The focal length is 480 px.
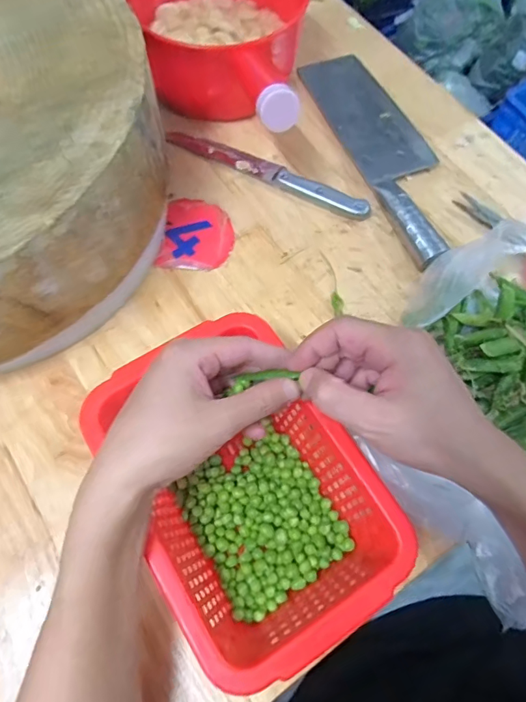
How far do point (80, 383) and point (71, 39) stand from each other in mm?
288

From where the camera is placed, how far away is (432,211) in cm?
52.5

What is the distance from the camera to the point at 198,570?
14.43 inches

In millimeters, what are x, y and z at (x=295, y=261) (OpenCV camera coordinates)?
(34, -92, 493)

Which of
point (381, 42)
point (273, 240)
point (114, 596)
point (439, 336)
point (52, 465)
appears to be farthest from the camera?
point (381, 42)

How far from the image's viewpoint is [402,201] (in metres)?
0.50

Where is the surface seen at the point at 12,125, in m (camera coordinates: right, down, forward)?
(-0.189, -0.170, 0.359)

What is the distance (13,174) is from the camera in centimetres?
33.5

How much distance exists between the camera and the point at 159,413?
0.936ft

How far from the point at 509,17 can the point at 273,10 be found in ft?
3.81

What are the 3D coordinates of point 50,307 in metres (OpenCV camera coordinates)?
(-0.167, -0.035, 0.376)

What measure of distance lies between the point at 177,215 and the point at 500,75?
122.3 centimetres

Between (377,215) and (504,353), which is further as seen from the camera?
(377,215)

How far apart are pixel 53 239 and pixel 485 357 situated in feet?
1.19

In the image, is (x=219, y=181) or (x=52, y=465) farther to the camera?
(x=219, y=181)

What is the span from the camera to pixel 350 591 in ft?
1.04

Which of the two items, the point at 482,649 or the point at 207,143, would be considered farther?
the point at 207,143

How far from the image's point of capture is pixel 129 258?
0.42m

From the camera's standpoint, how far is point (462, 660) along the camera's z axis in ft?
1.53

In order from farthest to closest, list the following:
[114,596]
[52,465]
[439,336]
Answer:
[439,336]
[52,465]
[114,596]

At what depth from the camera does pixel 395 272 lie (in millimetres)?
490

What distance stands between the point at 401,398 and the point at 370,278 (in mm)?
230

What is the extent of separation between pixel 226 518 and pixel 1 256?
0.25 metres
